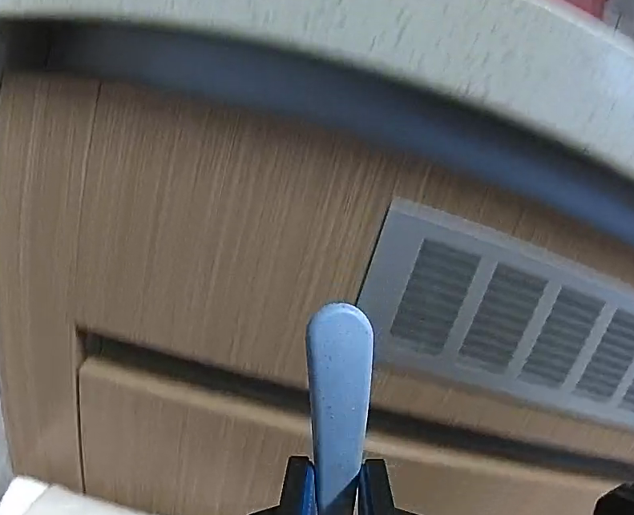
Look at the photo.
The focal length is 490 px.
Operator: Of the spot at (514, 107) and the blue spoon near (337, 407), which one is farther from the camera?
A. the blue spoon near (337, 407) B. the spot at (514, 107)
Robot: B
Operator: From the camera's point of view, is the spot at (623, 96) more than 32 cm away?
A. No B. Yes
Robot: A
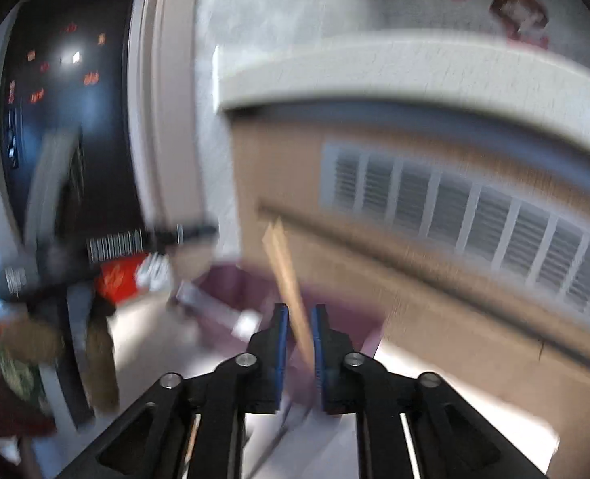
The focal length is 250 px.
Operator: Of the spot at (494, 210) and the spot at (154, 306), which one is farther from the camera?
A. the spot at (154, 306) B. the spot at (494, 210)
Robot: A
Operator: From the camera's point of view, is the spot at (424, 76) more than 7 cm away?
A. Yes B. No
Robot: A
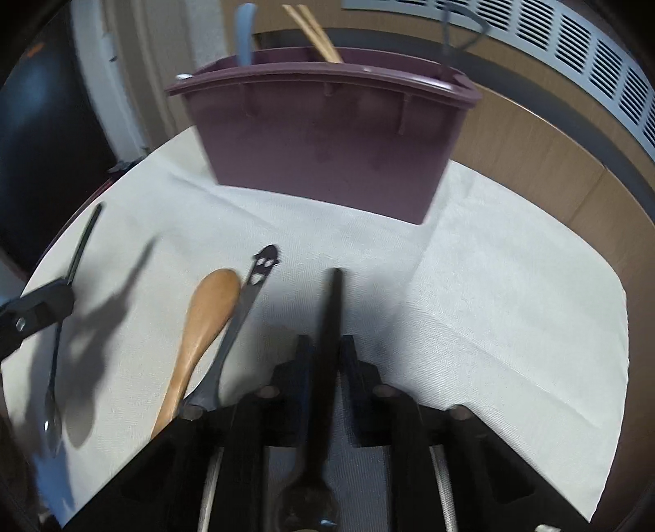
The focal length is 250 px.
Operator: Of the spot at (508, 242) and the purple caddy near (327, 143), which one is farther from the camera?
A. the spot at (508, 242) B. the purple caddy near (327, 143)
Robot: A
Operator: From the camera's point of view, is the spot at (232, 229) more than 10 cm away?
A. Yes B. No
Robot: A
